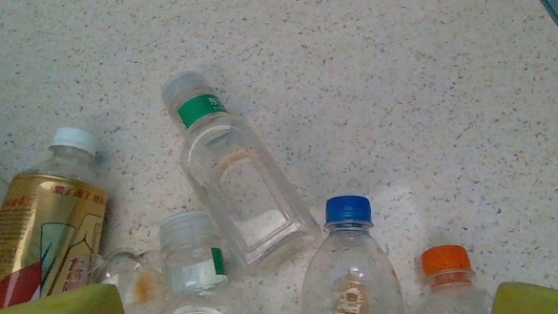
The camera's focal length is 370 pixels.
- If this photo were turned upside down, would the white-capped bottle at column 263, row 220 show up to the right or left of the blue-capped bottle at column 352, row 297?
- right
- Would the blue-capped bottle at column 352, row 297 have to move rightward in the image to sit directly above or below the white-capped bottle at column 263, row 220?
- no
